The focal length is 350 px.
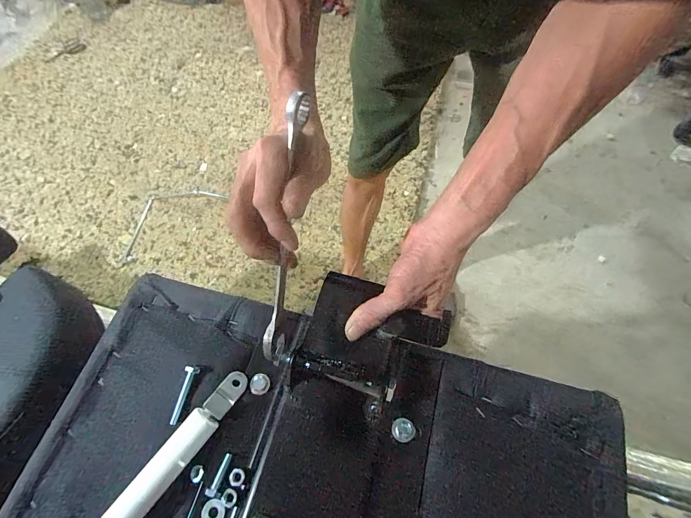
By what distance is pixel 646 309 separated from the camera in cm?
104.3

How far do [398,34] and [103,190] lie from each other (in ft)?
3.998

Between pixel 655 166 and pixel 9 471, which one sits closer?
pixel 9 471

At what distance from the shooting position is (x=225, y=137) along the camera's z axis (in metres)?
1.354

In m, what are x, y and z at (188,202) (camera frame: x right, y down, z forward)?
(-0.552, -0.200, 1.220)

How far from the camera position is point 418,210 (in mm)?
1189

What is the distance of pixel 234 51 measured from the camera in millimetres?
1594

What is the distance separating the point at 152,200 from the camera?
1229mm

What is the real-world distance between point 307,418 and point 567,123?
1.066 feet

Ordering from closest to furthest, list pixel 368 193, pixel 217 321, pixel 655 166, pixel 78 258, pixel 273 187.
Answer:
pixel 273 187 < pixel 217 321 < pixel 368 193 < pixel 78 258 < pixel 655 166

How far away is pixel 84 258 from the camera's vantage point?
3.691ft

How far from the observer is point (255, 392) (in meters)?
0.324

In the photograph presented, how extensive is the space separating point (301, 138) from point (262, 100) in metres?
1.310

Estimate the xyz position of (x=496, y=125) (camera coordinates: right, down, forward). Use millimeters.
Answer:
(125, -111, 288)

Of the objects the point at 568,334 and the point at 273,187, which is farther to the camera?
the point at 568,334

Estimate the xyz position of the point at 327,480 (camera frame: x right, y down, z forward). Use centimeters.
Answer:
(-1.5, 18.6, 29.0)

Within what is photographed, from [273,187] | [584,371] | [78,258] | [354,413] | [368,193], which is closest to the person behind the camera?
[273,187]

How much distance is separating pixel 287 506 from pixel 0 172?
1.685 meters

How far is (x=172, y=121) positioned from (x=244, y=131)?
310 mm

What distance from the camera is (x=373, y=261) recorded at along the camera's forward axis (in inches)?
42.60

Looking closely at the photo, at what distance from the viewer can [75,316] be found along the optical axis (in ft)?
1.489

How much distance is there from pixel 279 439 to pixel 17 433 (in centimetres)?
32.0

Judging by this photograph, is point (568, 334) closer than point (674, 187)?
Yes
